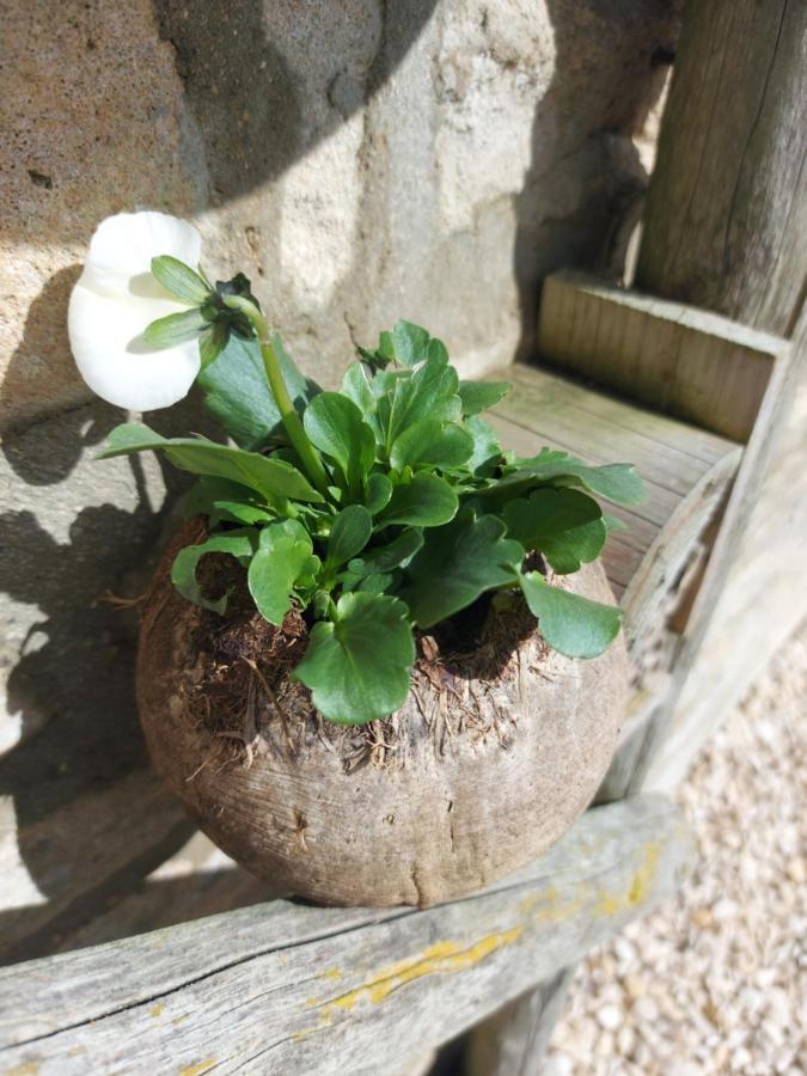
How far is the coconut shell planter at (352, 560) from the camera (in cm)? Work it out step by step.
Edge pixels: (110, 218), (525, 863)
Physical size ≈ 24.0 cm
Apparent size = √((525 − 110)² + (863 − 218)²) = 767 px
Focal length ≈ 750 px
Depth = focal length × physical size ÷ apparent size = 750 × 24.0 ÷ 767 = 23.5 cm
